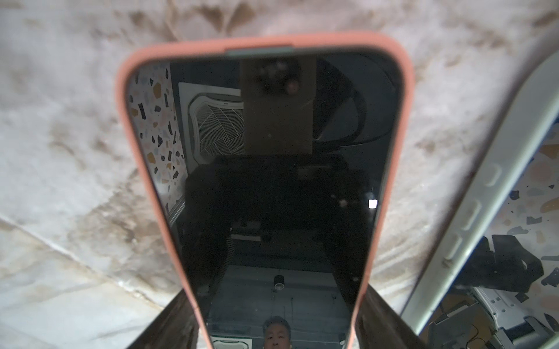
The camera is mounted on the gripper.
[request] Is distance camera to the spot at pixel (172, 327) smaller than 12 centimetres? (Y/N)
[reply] Y
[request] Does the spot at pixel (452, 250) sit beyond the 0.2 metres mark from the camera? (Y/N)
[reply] N
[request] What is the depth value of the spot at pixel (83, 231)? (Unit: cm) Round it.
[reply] Around 8 centimetres
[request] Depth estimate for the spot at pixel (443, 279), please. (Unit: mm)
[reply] Around 78 millimetres
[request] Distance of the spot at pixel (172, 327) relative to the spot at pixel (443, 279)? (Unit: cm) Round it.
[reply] Around 10 centimetres
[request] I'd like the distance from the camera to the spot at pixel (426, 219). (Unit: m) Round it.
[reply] Around 0.08 metres
